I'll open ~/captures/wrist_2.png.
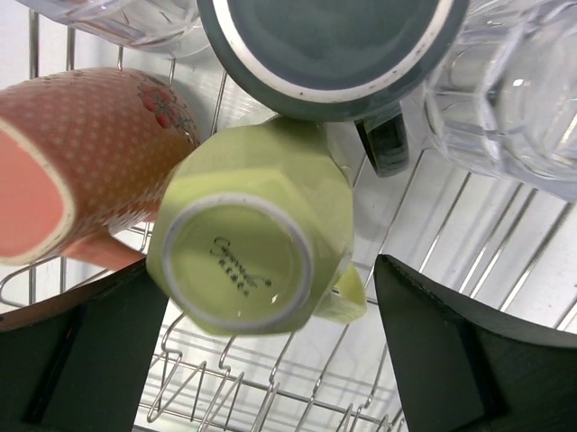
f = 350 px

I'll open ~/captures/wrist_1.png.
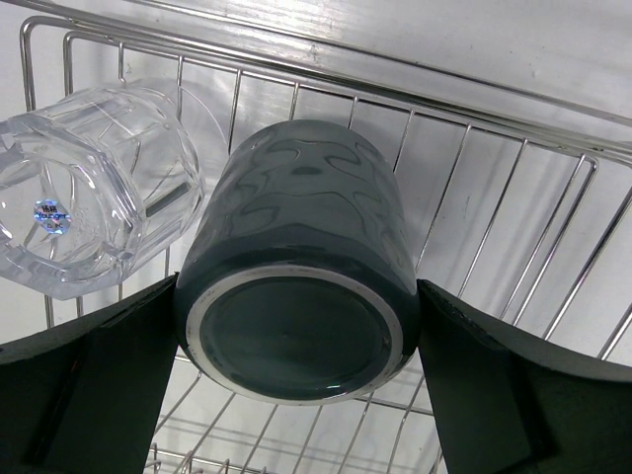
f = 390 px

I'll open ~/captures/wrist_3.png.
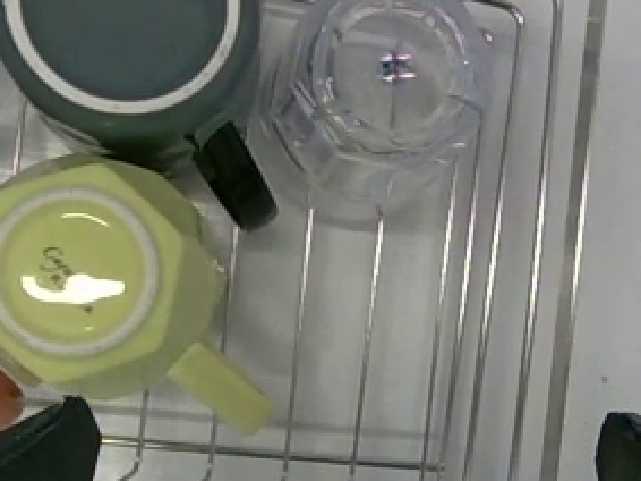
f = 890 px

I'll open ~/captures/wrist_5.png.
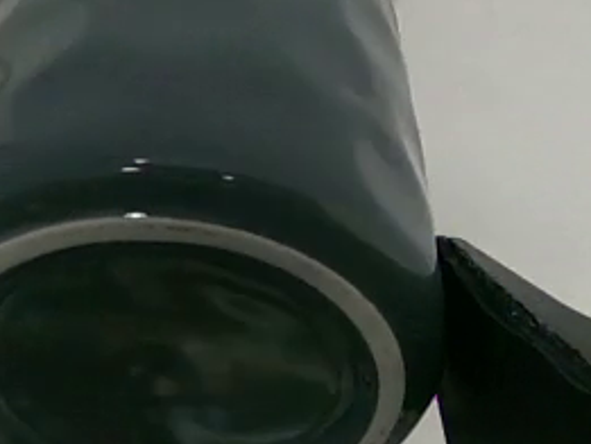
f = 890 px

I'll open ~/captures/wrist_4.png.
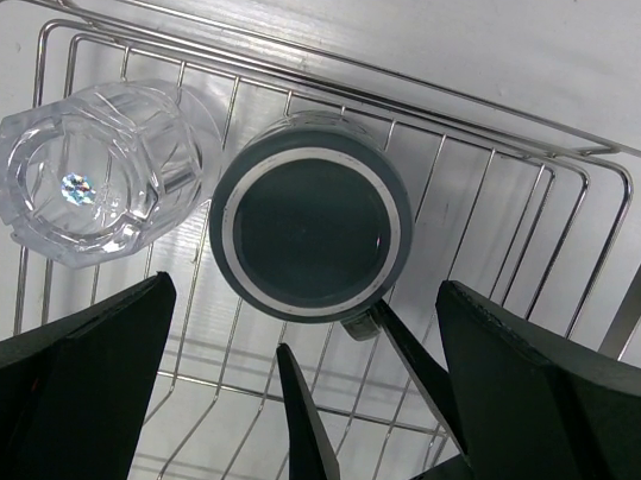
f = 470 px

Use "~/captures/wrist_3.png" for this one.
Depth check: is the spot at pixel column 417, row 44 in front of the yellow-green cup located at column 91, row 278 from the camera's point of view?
no
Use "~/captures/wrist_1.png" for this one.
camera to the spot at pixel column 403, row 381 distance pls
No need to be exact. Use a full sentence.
From the lens, the spot at pixel column 403, row 381 is about 298 millimeters away.
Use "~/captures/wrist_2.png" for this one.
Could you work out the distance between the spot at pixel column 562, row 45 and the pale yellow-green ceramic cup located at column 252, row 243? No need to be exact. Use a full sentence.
Taking depth into account, the spot at pixel column 562, row 45 and the pale yellow-green ceramic cup located at column 252, row 243 are 104 millimeters apart.
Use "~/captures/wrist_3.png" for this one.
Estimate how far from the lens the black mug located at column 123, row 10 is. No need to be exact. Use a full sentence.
From the lens, the black mug located at column 123, row 10 is about 285 millimeters away.
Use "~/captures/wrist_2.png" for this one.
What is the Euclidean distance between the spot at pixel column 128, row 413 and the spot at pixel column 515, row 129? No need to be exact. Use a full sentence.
Taking depth into account, the spot at pixel column 128, row 413 and the spot at pixel column 515, row 129 are 150 millimeters apart.
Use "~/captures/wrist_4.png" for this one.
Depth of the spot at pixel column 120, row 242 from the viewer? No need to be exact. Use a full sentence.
From where the picture was taken, the spot at pixel column 120, row 242 is about 183 millimeters away.
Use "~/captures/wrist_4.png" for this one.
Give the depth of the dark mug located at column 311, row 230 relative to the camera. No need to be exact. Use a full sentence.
The dark mug located at column 311, row 230 is at a depth of 185 millimeters.
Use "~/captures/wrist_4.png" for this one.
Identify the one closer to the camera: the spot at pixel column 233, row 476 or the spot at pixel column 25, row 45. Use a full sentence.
Between the spot at pixel column 233, row 476 and the spot at pixel column 25, row 45, the one that comes first in depth is the spot at pixel column 25, row 45.
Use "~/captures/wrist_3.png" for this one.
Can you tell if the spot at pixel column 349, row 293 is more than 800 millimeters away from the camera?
no
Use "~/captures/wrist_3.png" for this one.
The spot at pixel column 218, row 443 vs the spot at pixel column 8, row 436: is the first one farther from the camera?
yes
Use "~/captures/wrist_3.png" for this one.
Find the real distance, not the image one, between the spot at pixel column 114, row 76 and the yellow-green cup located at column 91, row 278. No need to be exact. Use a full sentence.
The distance separating the spot at pixel column 114, row 76 and the yellow-green cup located at column 91, row 278 is roughly 67 millimeters.
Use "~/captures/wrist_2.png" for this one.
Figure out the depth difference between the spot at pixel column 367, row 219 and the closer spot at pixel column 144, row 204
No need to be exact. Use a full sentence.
The additional distance from the camera to the spot at pixel column 367, row 219, beyond the spot at pixel column 144, row 204, is 95 millimeters.
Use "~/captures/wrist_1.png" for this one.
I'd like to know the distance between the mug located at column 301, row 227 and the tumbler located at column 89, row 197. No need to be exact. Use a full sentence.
Taking depth into account, the mug located at column 301, row 227 and the tumbler located at column 89, row 197 are 76 millimeters apart.
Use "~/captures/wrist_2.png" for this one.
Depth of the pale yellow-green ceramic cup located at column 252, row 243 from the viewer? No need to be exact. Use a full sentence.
The estimated depth of the pale yellow-green ceramic cup located at column 252, row 243 from the camera is 103 millimeters.
